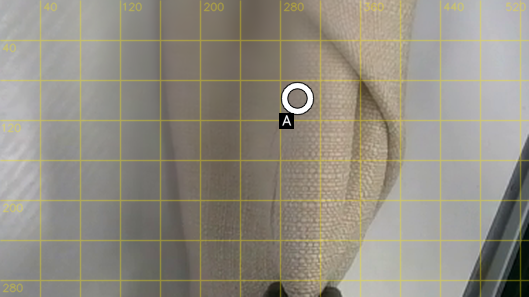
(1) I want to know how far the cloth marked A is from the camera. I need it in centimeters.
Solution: 12.3 centimetres
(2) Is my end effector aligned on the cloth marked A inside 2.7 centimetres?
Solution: no
